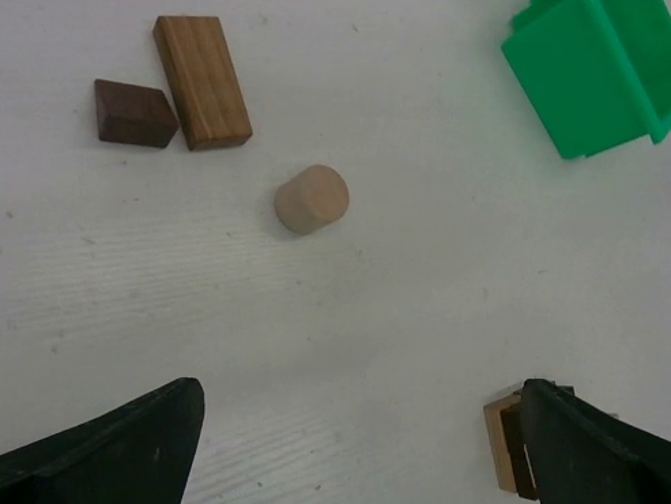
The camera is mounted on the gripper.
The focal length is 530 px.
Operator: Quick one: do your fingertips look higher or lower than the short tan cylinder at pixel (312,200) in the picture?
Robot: lower
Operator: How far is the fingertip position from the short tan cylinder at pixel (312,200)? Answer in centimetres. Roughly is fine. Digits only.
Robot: 15
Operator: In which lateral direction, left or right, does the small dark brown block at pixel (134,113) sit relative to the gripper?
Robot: left
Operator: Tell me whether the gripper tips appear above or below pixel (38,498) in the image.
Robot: above
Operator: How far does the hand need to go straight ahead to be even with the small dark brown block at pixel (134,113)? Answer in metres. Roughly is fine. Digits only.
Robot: 0.14
